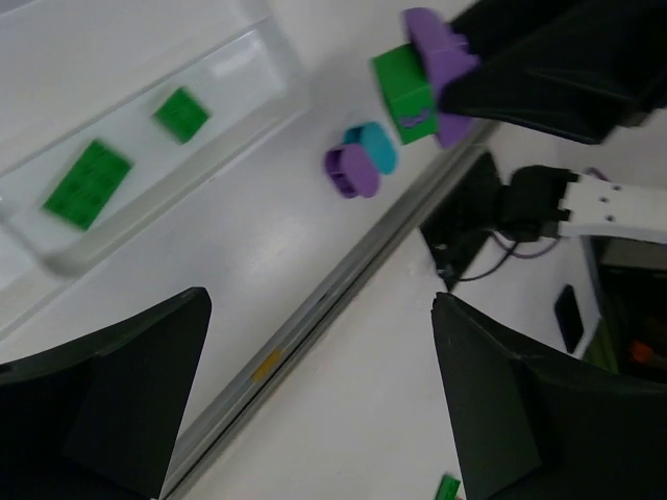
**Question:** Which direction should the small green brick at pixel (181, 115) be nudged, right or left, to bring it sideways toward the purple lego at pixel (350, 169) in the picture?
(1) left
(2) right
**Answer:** (2) right

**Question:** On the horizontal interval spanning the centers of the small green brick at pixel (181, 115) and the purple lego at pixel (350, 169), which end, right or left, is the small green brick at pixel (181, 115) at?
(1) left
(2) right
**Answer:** (1) left

